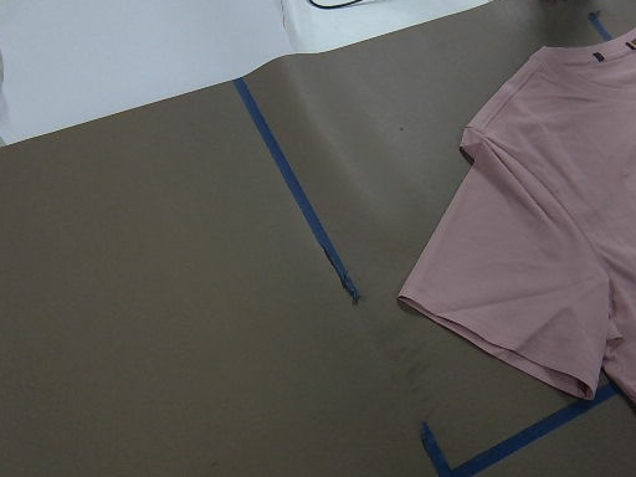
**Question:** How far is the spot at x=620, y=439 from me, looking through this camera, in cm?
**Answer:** about 42.4 cm

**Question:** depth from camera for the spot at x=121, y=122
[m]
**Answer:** about 0.528 m

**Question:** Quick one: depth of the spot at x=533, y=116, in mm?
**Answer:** about 567 mm

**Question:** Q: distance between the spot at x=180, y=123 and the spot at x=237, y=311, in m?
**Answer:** about 0.191 m

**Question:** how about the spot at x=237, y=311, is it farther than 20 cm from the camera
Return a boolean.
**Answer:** true

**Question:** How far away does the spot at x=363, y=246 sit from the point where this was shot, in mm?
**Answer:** about 486 mm

